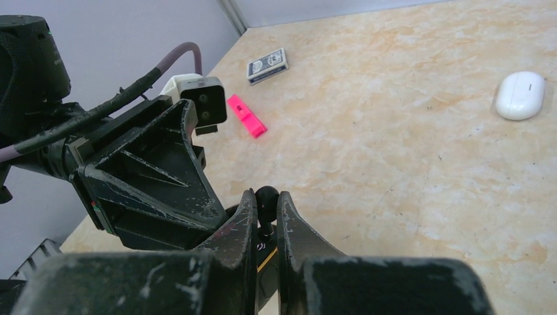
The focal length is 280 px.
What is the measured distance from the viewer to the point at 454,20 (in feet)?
1.52

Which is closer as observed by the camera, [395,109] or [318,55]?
[395,109]

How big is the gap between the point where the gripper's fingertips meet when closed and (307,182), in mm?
245

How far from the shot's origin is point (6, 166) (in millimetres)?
222

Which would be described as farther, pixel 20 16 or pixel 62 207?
pixel 62 207

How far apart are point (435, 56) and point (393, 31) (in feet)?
0.39

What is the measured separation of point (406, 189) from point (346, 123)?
0.14 meters

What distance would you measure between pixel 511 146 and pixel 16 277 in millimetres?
831

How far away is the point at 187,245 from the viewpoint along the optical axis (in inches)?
6.52

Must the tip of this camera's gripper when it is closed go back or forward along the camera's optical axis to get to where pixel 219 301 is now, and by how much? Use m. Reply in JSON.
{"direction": "back", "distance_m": 0.111}

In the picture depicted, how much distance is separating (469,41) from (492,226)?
299 millimetres

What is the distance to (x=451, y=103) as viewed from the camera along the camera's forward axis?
0.37 metres

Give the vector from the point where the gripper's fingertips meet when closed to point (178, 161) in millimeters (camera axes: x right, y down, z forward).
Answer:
(-63, -19, 39)

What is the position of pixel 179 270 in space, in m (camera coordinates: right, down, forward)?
(-0.012, 0.013, 0.033)

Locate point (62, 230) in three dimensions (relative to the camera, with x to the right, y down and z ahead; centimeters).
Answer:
(-46.5, 15.2, 60.2)

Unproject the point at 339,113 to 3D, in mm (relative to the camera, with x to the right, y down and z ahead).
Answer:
(96, -72, 446)

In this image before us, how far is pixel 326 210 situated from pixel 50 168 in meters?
0.28

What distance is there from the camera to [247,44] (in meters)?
0.75

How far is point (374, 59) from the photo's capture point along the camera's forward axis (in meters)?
0.49

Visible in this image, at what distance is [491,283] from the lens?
0.790 feet

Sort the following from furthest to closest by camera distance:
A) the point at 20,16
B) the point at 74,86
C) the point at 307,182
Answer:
the point at 74,86 > the point at 307,182 > the point at 20,16

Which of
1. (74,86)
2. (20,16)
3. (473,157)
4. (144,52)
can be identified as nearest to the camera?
(20,16)

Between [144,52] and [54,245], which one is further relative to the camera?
[144,52]

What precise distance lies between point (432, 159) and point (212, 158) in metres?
0.35

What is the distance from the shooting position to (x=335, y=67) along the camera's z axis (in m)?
0.52

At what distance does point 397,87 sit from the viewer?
426mm

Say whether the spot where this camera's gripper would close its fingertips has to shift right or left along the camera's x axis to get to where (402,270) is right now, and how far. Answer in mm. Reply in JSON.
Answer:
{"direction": "right", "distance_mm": 19}
